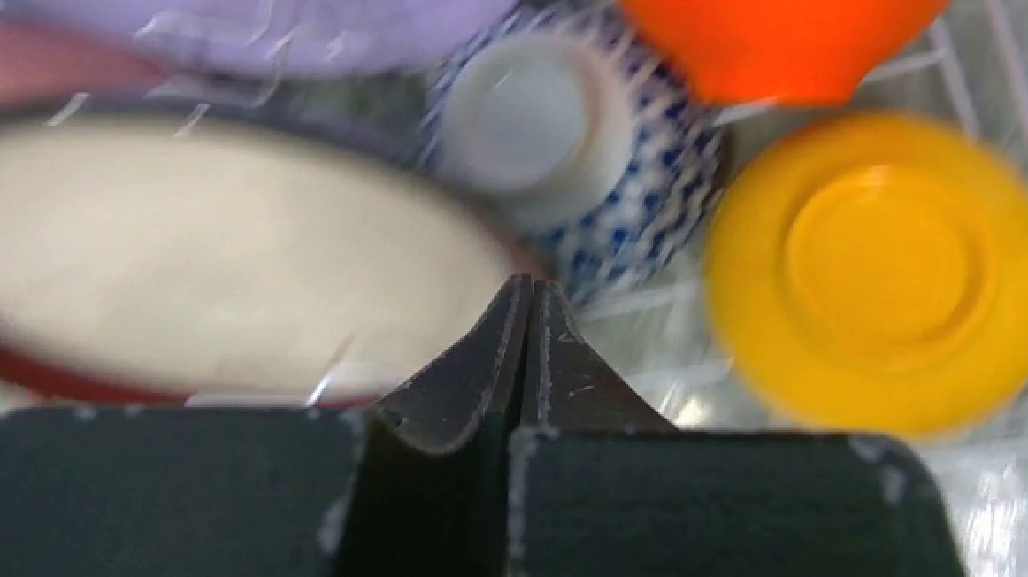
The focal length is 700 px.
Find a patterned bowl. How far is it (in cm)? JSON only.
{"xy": [556, 115], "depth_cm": 22.1}
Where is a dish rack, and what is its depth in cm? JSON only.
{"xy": [1016, 66], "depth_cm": 24.9}
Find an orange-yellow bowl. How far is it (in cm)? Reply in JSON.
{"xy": [775, 13], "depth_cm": 17.0}
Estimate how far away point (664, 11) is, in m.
0.189
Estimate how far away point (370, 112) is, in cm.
33.1
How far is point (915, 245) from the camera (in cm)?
18.5
